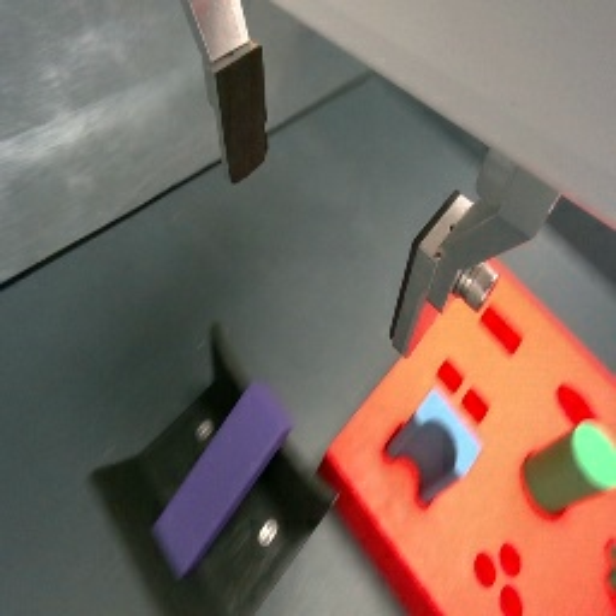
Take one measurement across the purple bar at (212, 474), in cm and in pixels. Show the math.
True span ≈ 3.6 cm
Opposite edges: (195, 463), (245, 497)
Apparent span = √((245 − 195)² + (497 − 463)²) = 60 px
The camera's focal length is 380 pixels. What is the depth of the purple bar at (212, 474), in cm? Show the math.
Distance = focal length × true span / apparent span = 380 × 3.6 / 60 = 22.8 cm
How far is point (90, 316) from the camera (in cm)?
33.0
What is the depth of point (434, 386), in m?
0.299
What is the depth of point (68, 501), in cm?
26.8
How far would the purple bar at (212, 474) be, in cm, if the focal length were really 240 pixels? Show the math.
Distance = focal length × true span / apparent span = 240 × 3.6 / 60 = 14.4 cm
